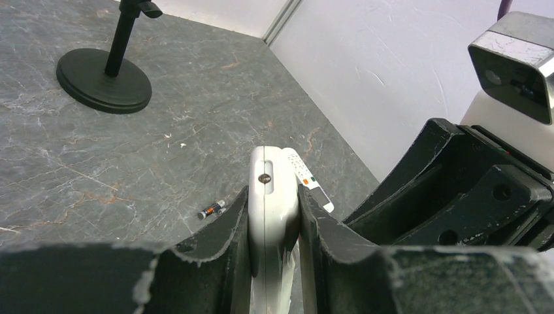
1. Where along the depth axis is the point at [504, 140], counting from the camera?
(A) 15 centimetres
(B) 4 centimetres
(C) 2 centimetres
(D) 7 centimetres
A
2. How much distance separates the camera from the point at [312, 218]?
(A) 10 centimetres
(B) 15 centimetres
A
3. Check which of the point at [367, 103] and the point at [539, 165] is farther from the camera.
(A) the point at [539, 165]
(B) the point at [367, 103]
B
4. Does the point at [15, 67] or the point at [223, 44] sit farther from the camera?
(A) the point at [223, 44]
(B) the point at [15, 67]
A
5. What's the distance to the point at [443, 159] from the camera position?
(A) 8 centimetres
(B) 32 centimetres
(C) 64 centimetres
(D) 16 centimetres
D
